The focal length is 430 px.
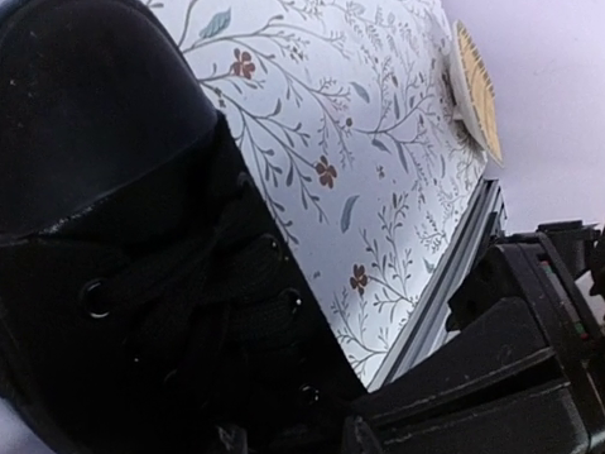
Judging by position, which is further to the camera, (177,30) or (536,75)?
(536,75)

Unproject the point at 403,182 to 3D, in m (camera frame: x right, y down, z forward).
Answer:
(0.076, -0.033, 0.316)

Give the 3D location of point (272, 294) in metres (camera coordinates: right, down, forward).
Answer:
(-0.008, 0.017, 0.109)

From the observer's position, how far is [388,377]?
0.258 m

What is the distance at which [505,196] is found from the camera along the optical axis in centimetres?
69.2

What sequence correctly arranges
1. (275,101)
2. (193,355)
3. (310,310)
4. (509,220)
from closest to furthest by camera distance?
1. (193,355)
2. (310,310)
3. (275,101)
4. (509,220)

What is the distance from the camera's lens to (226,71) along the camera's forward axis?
0.173 meters

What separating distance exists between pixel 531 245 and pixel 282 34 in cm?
16.0

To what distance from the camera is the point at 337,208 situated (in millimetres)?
232

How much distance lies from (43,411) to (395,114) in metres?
0.306

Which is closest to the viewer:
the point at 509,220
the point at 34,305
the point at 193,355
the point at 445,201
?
the point at 34,305

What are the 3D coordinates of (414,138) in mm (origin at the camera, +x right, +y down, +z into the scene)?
(95, -74, 351)

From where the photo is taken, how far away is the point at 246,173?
11.3cm

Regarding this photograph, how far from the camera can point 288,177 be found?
19.9cm

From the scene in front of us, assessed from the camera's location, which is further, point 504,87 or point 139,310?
point 504,87

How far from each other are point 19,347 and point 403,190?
278 millimetres

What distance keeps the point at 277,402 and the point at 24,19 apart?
0.112 metres

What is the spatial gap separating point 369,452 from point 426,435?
26mm

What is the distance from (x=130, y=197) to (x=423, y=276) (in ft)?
0.915

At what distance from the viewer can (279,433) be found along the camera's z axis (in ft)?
0.355

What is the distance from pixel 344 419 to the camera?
4.00 inches

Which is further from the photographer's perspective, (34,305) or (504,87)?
(504,87)

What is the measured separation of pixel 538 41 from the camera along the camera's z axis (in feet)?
1.795
